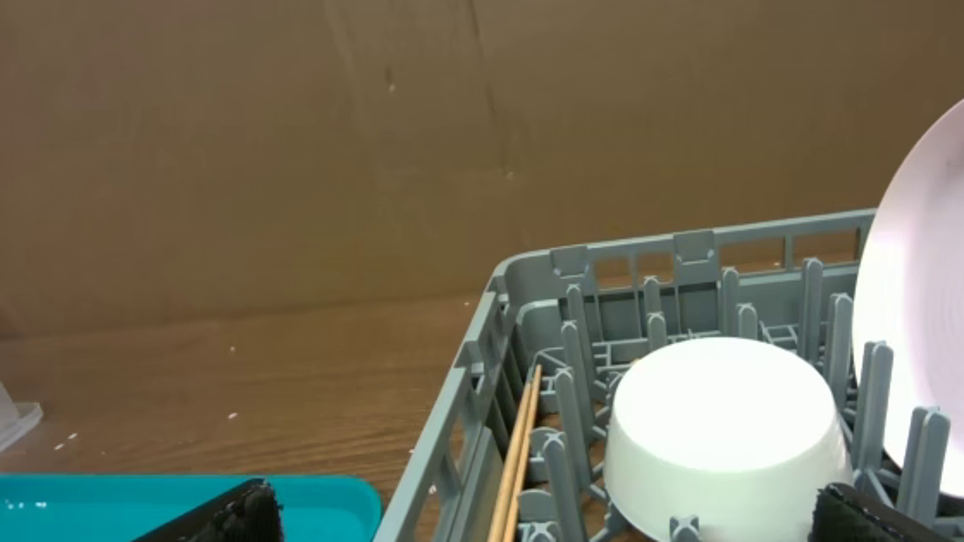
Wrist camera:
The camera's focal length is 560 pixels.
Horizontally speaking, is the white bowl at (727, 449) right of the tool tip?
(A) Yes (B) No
A
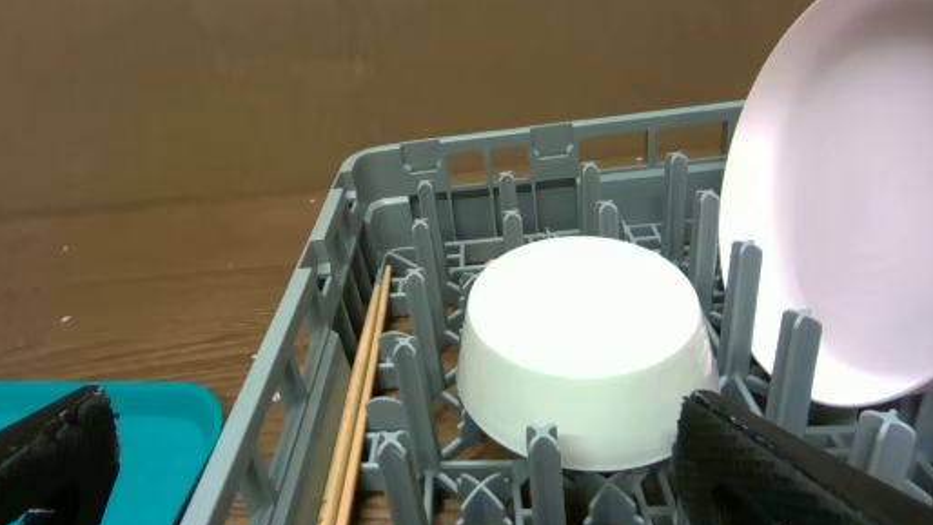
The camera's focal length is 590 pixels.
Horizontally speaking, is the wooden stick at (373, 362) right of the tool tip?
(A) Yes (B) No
B
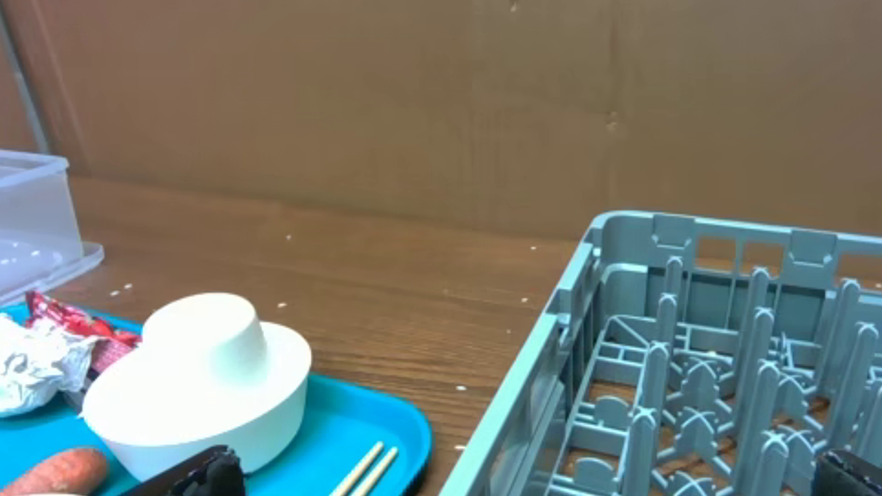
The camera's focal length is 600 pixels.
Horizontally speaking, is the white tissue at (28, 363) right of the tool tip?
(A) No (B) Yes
A
